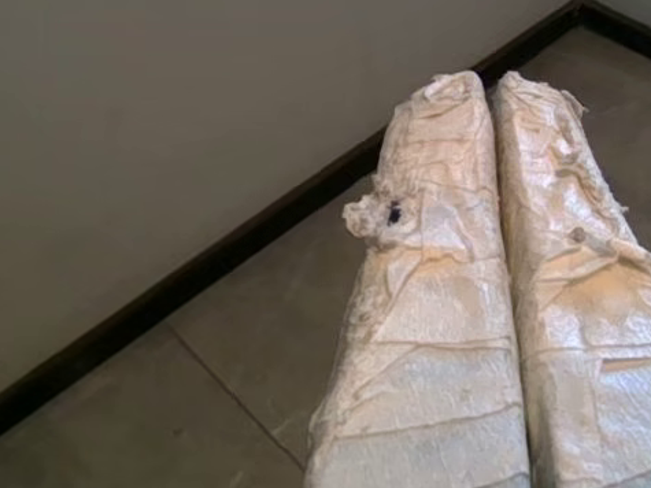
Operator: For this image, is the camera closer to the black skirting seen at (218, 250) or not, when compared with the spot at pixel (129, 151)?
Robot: Nope.
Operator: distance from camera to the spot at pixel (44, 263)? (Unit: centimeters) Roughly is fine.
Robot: Close to 93 centimeters.
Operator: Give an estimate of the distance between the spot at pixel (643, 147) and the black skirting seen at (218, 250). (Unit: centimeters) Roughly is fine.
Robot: The distance is about 56 centimeters.
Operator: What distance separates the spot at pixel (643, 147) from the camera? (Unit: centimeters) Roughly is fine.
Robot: I'd estimate 112 centimeters.
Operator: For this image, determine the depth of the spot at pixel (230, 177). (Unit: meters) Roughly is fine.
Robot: It's roughly 1.04 meters from the lens.
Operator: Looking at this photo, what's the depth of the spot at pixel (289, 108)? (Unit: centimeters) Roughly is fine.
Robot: I'd say 104 centimeters.
